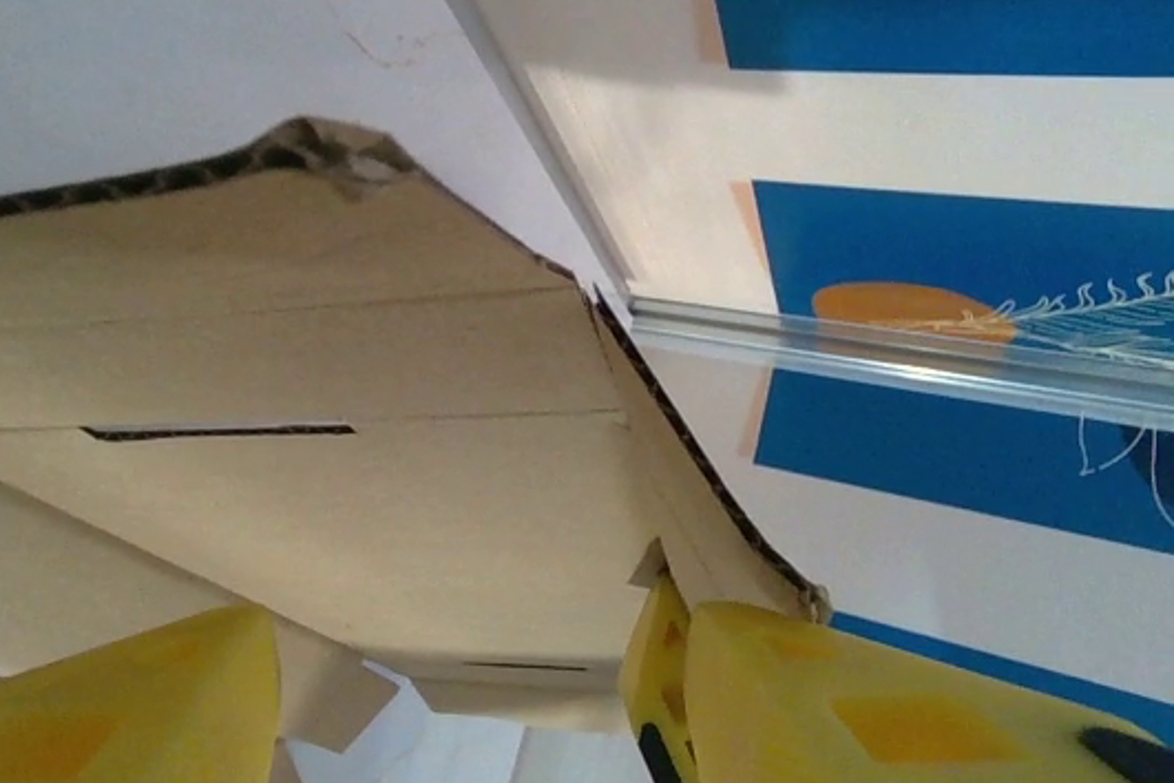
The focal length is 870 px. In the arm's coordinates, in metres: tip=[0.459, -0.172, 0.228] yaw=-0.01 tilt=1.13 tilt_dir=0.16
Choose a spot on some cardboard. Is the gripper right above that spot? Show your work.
Cardboard: pixel (286, 279)
Going straight down, the gripper lands: left of the image
Gap right in the image ≈ -0.004 m
Gap up in the image ≈ 0.040 m
Image right, in the arm's axes = (cos(yaw), sin(yaw)) = (cos(-0.01), sin(-0.01)) = (1.000, -0.010)
Image up, in the arm's axes = (-sin(yaw), cos(yaw)) = (0.010, 1.000)
Move = gap right × image right + gap up × image up = -0.004 × (1.000, -0.010) + 0.040 × (0.010, 1.000) = (-0.004, 0.040) m
New position = tip + move = (0.459, -0.172) + (-0.004, 0.040) = (0.455, -0.132) m
Length of the move = √((-0.004)² + 0.040²) = 0.040 m
Lined up (within 0.02 m)? 0.040 ≥ 0.02, so no
